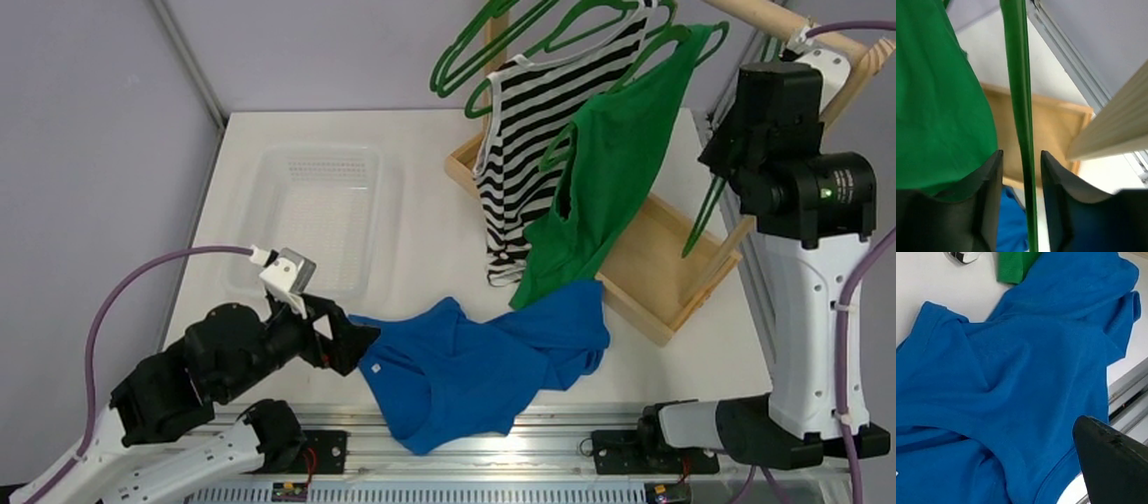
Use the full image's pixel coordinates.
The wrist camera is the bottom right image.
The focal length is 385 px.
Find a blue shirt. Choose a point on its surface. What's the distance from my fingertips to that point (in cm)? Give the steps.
Where the fingertips would meet: pixel (965, 425), depth: about 14.9 cm
Blue shirt: pixel (1008, 402), depth: about 40.9 cm
Ahead = object depth - fingertip depth = 40.9 - 14.9 = 26.0 cm
Right of the fingertips: about 4.3 cm
Down from the fingertips: about 0.9 cm
Straight-line distance = sqrt(ahead^2 + right^2 + down^2) = sqrt(26.0^2 + 4.3^2 + 0.9^2) = 26.4 cm
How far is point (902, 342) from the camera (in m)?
0.410
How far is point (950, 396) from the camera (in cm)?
39.2
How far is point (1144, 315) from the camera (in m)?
0.541
